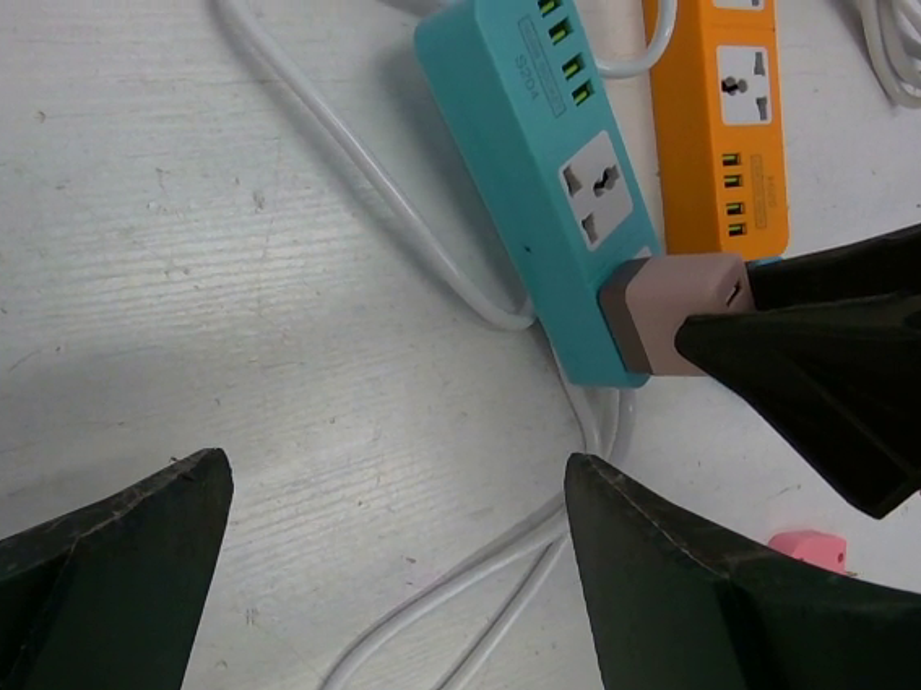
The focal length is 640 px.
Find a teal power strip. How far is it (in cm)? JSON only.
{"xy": [507, 64], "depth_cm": 20.5}
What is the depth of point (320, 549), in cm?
24.5
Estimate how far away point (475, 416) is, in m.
0.271
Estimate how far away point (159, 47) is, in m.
0.209
